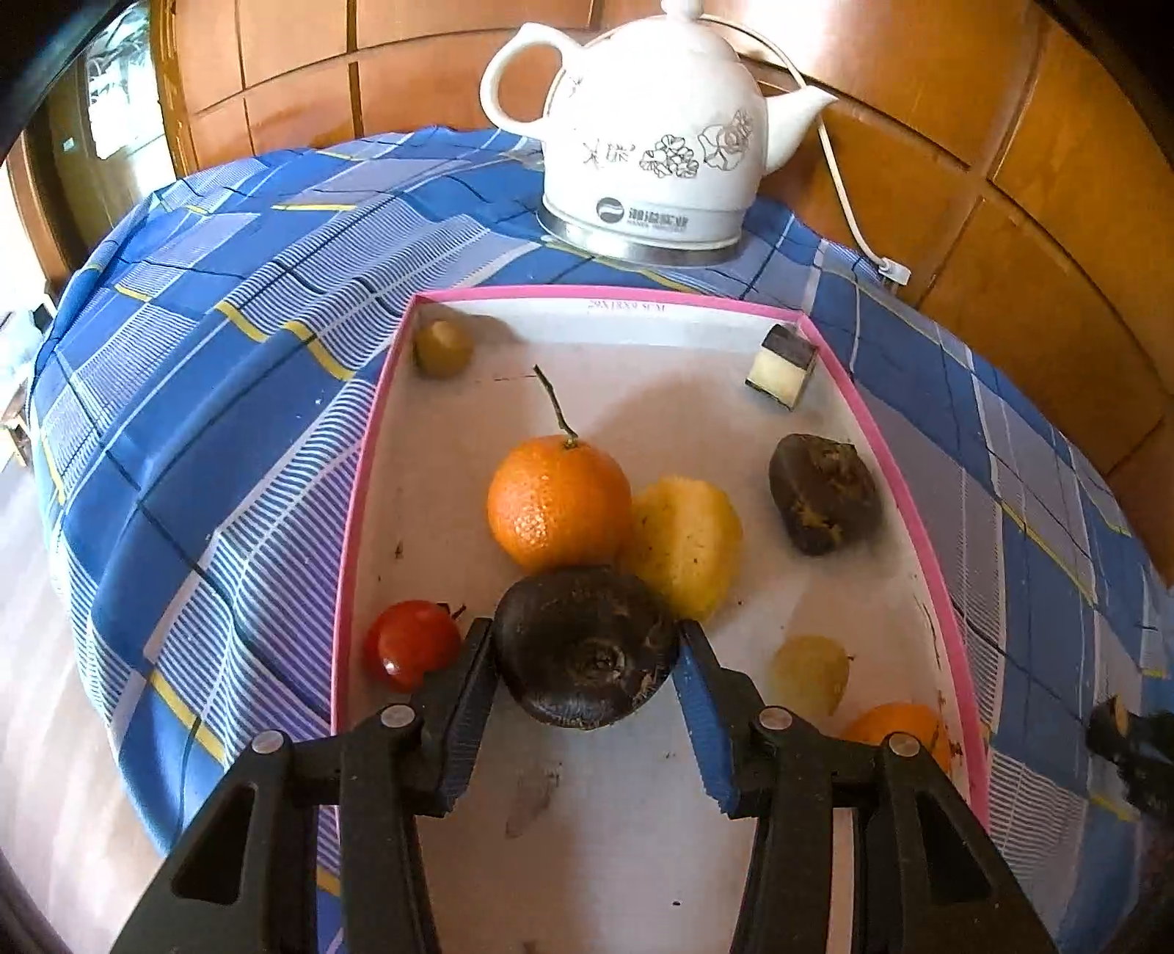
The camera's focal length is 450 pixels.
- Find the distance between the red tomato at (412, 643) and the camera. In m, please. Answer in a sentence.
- The estimated depth of the red tomato at (412, 643) from the camera is 0.105 metres.
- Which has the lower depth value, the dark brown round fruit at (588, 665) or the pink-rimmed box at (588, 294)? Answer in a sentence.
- Of the pink-rimmed box at (588, 294) and the dark brown round fruit at (588, 665), the one nearer the lens is the dark brown round fruit.
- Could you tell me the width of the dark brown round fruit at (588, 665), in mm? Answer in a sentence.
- The dark brown round fruit at (588, 665) has a width of 44 millimetres.
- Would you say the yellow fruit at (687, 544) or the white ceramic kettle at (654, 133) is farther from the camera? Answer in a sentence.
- Seen from the camera, of the yellow fruit at (687, 544) and the white ceramic kettle at (654, 133) the further one is the white ceramic kettle.
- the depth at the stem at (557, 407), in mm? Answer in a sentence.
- The distance between the lens and the stem at (557, 407) is 170 millimetres.
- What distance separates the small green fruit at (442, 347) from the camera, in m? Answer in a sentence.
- The distance from the camera to the small green fruit at (442, 347) is 0.167 metres.
